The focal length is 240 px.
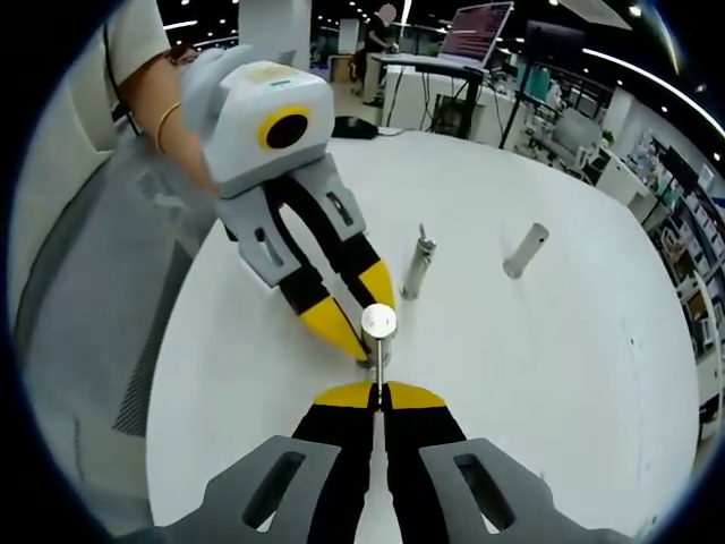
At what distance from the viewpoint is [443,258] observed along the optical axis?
237 millimetres

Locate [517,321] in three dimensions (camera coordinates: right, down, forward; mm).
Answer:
(137, 43, 200)

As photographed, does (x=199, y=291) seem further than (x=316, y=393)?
Yes

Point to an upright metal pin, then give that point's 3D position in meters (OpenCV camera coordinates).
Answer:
(378, 323), at (0.002, 0.024, 0.121)

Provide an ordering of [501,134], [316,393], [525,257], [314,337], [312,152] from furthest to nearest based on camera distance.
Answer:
[501,134]
[525,257]
[314,337]
[316,393]
[312,152]

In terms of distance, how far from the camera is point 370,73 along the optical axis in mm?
2510

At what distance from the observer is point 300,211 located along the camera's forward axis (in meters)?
0.153

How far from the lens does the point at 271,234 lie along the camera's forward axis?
125 millimetres

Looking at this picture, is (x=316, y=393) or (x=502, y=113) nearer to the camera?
(x=316, y=393)

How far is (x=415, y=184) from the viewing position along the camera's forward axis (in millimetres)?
313

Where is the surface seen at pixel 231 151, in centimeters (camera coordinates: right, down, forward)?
(-6.5, -5.7, 8.4)

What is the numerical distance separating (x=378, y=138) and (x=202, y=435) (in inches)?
19.64

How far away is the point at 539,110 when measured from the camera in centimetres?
170.9

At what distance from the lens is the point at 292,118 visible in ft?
0.285

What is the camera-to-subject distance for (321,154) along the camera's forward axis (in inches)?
5.42

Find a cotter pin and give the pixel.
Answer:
(380,368)

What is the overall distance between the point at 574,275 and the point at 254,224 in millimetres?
364

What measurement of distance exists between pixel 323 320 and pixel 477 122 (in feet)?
6.887
